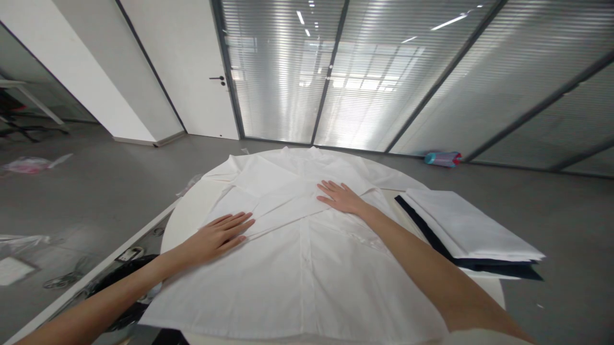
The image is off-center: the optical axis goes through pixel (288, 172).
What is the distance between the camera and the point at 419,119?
2.181 meters

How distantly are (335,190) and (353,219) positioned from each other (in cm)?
12.7

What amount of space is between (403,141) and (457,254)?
2493 millimetres

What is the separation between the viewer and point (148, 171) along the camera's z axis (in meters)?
1.733

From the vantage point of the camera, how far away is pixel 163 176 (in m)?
1.733

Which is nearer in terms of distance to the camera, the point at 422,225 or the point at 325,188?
the point at 422,225

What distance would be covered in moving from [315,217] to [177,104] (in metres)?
2.676

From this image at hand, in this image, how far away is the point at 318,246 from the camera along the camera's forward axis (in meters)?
0.333

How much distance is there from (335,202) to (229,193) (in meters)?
0.315

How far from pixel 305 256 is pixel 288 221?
0.101 meters

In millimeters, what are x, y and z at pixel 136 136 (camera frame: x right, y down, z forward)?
(-2051, -639, 2042)

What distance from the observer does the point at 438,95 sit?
2.172 meters

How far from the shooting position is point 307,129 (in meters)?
3.051

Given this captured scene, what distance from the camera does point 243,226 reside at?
35.9 cm

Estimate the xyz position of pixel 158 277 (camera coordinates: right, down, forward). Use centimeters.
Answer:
(-22.9, 24.3, 26.6)

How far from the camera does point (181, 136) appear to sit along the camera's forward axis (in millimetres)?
2417

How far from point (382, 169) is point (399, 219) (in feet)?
0.954

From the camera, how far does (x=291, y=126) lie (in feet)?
16.094

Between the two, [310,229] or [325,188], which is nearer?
[310,229]

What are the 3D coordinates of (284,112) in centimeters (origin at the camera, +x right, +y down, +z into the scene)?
(-12.3, -204.2, 388.6)
